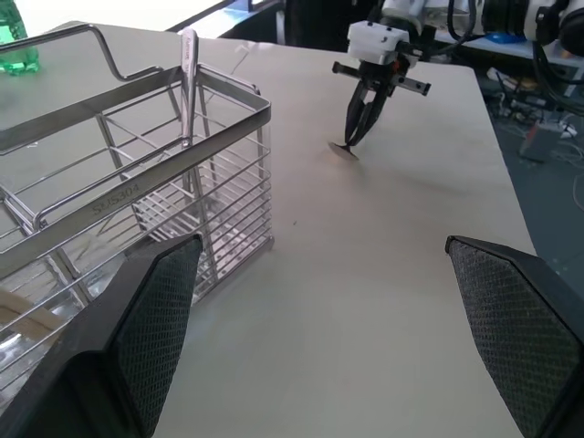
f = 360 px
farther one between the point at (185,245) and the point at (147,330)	point at (185,245)
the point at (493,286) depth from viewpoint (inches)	3.1
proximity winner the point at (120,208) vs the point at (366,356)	point at (120,208)
